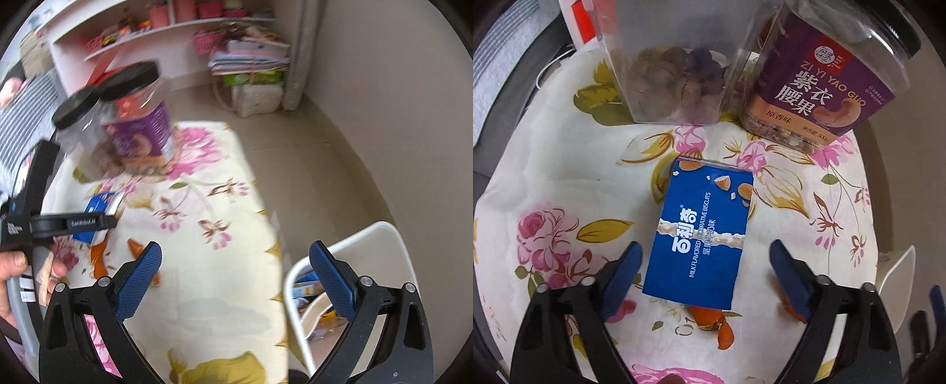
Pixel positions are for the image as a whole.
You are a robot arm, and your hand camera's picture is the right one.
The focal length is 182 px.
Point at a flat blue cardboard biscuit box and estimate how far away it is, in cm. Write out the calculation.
Location: (700, 236)
Endpoints: (658, 224), (743, 241)
Size in pixels = sqrt((743 - 658)^2 + (241 - 224)^2) = 87 px
Actual size ≈ 5.3 cm
Distance from the camera = focal length * actual size / size in pixels = 182 * 5.3 / 87 = 11.1 cm
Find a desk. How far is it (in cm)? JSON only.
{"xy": [561, 176], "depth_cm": 13.1}
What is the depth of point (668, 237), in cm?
10.5
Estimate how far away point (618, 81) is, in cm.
9.7
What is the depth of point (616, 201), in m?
0.133
